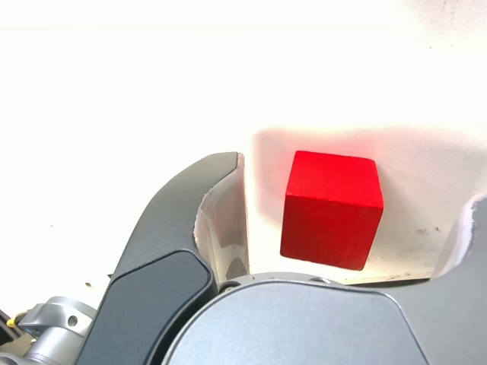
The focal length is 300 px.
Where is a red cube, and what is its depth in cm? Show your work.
Location: (333, 205)
Endpoints: (284, 203), (381, 217)
Size in pixels = √((381 − 284)² + (217 − 203)²) = 98 px
True size ≈ 3.8 cm
Depth = focal length × true size / size in pixels = 300 × 3.8 / 98 = 11.6 cm
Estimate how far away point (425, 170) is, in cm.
14.5
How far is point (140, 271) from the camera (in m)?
0.069
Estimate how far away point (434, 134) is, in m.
0.134
